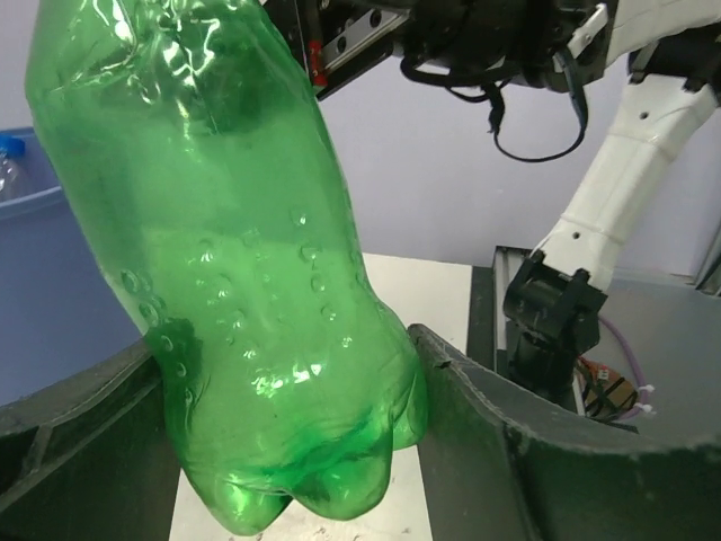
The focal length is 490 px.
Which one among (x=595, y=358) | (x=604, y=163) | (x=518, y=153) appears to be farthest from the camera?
(x=518, y=153)

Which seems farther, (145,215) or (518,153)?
(518,153)

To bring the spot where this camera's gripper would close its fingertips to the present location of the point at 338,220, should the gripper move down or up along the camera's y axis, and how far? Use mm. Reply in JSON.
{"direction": "up", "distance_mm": 29}

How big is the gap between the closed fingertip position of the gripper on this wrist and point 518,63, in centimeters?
21.6

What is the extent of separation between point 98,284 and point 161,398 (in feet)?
1.149

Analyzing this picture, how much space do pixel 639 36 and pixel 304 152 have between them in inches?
13.35

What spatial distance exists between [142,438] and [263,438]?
0.083ft

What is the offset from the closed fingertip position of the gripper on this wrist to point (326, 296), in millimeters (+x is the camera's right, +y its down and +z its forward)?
(11, -13, -45)

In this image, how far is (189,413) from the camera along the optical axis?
103 mm

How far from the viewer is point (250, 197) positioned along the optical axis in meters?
0.094

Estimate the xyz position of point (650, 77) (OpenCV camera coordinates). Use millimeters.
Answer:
(253, -169, 451)

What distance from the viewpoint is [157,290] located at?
96 millimetres

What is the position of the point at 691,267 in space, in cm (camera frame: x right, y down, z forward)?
(49.3, -0.4, 77.3)

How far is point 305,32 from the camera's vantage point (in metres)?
0.204

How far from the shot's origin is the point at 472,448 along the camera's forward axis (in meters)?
0.086

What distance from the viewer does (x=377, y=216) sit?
84.2 cm

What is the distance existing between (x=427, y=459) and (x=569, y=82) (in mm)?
249

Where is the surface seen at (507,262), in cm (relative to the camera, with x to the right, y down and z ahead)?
(23.4, -1.3, 81.1)

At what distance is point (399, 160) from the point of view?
786 millimetres

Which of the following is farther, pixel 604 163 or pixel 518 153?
pixel 518 153

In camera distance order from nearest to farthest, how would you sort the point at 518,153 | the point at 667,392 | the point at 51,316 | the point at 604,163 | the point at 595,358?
the point at 51,316, the point at 604,163, the point at 667,392, the point at 595,358, the point at 518,153

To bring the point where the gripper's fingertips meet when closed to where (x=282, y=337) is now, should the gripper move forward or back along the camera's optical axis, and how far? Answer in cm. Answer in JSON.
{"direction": "back", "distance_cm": 4.7}

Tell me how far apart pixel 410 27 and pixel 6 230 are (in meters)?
0.307

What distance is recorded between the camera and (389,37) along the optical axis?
0.195m

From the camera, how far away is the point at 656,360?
62.1 centimetres

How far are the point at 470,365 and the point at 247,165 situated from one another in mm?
63
